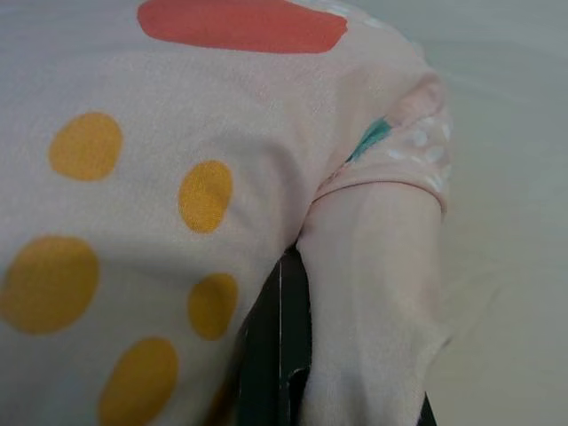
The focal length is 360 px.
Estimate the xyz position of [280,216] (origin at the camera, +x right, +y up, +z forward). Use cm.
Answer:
(-0.1, -0.2, 8.7)

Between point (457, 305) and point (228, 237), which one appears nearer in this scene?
point (228, 237)

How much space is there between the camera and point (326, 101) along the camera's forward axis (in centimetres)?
9.1

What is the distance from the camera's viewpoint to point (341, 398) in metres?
0.061

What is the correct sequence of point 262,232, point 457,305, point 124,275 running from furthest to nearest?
1. point 457,305
2. point 262,232
3. point 124,275

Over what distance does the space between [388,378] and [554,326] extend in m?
0.212

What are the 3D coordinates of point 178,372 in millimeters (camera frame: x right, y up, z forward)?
(-19, -30, 65)

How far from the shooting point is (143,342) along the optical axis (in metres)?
0.062

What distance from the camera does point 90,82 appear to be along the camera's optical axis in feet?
0.217

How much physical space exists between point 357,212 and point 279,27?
0.051 m

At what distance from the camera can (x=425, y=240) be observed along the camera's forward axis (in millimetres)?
96

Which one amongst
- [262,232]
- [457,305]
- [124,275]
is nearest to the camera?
[124,275]

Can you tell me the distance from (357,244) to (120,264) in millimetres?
51

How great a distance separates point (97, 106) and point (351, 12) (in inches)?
3.17

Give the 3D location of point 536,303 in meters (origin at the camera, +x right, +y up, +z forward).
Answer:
(0.158, -0.059, 0.221)

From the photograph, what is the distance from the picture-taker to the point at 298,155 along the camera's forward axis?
8.6cm

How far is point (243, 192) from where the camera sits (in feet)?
0.247

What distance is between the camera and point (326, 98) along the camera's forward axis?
0.091m

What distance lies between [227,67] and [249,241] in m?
0.038

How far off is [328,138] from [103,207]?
57 mm

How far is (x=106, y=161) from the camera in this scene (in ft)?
0.203

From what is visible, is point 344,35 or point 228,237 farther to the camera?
point 344,35

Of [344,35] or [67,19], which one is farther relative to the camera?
[344,35]
